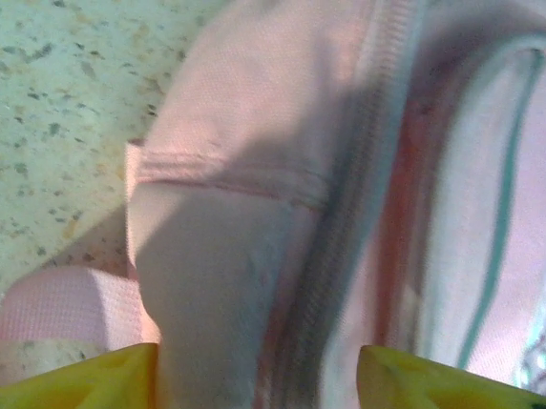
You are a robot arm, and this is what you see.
How much further along its pointing direction must the tool tip go to reach the level of the zip @ x=350, y=218 (cm)? Use a full sentence.
Only counting the approach direction, the zip @ x=350, y=218 is forward of the fingertip plane by 1.9 cm.
How far across, left or right, is the zip @ x=350, y=218 from the jaws (cm)? Use a full sentence.
The side offset from the fingertips to the zip @ x=350, y=218 works out to 2.3 cm right.
